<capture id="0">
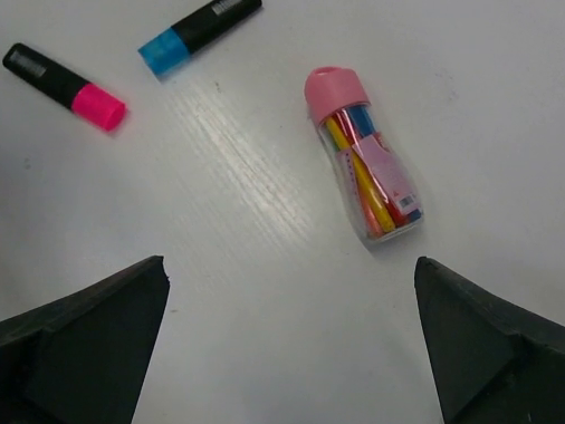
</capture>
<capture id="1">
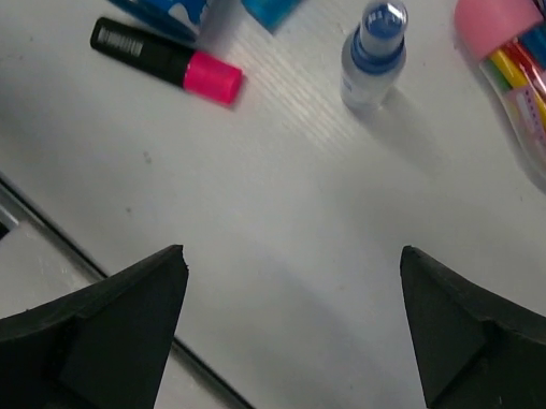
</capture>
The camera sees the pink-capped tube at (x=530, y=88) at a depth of 23 cm.
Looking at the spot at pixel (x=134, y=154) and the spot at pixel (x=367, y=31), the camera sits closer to the spot at pixel (x=367, y=31).
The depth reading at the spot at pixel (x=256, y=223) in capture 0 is 33 cm.
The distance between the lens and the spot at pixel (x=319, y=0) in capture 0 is 36 cm.
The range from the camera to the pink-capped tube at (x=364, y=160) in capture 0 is 29 cm.
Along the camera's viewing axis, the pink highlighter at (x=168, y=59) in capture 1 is 28 cm out.
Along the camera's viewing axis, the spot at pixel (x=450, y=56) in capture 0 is 34 cm out.
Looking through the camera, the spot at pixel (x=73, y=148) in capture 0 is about 35 cm away.
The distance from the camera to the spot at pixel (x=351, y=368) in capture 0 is 31 cm.
